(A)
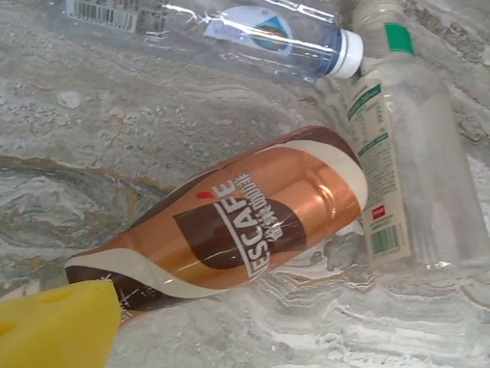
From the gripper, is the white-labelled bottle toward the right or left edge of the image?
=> right
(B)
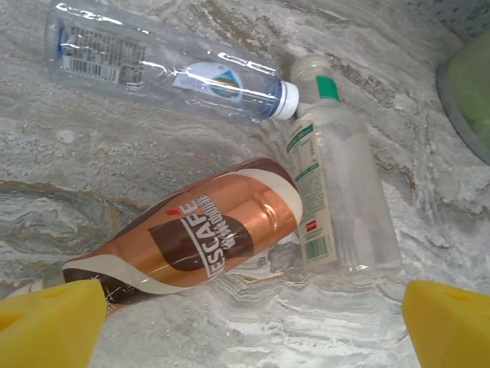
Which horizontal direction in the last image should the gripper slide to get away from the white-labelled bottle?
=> left
